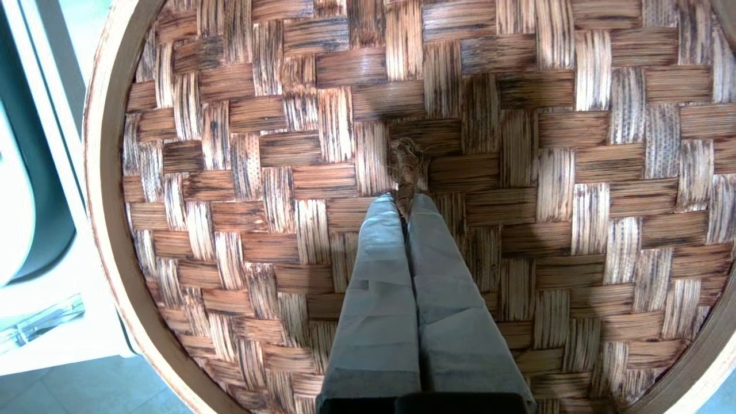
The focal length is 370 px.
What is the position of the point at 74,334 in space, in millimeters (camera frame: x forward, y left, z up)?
(427, 345, -141)

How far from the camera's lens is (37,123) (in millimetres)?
374

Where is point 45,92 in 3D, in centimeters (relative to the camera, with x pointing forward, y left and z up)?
(36.9, 32.9, 12.1)

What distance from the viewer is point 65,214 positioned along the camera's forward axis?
0.392 meters

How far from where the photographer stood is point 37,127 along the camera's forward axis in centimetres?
37.3

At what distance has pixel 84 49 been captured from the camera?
1.226 ft

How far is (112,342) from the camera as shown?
1.387 ft

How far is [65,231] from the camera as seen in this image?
1.297 feet

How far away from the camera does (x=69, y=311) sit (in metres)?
0.411

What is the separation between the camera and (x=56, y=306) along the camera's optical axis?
413 mm

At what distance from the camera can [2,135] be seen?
1.122 ft
